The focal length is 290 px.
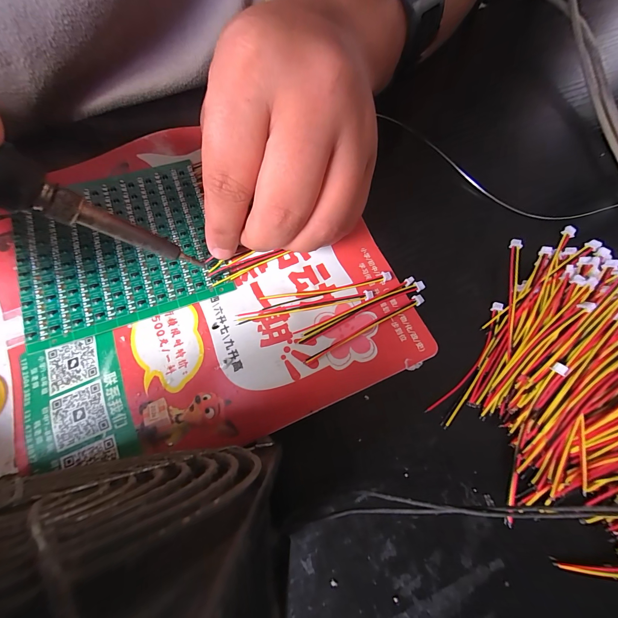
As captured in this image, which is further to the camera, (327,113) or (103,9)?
(103,9)

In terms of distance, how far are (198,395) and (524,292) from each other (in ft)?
0.570

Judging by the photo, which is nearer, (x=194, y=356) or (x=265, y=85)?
(x=265, y=85)

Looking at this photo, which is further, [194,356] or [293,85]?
[194,356]

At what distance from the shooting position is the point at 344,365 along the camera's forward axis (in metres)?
0.140

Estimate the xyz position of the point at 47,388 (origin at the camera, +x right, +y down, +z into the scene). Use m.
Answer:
(-0.125, 0.038, 0.137)

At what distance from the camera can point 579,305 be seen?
134mm

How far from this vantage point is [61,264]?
0.151 metres

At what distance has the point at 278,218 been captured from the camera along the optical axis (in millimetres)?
116

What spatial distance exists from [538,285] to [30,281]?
0.262 metres

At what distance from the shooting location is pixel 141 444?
5.10 inches

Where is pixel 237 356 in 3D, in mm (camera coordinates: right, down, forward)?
(-35, 23, 140)

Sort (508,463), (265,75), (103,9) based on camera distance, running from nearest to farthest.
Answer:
(265,75) → (508,463) → (103,9)

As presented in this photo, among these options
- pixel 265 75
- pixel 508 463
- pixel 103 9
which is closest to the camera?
pixel 265 75

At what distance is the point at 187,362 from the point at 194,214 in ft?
0.286

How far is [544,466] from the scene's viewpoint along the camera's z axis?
12.3 centimetres

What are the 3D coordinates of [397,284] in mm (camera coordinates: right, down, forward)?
(49, -14, 159)

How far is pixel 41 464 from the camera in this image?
126 millimetres

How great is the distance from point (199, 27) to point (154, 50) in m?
0.032

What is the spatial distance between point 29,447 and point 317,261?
0.528ft

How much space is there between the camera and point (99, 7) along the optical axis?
150 millimetres

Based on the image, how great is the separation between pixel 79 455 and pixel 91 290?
7.9 cm

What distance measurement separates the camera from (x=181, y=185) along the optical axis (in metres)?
0.174
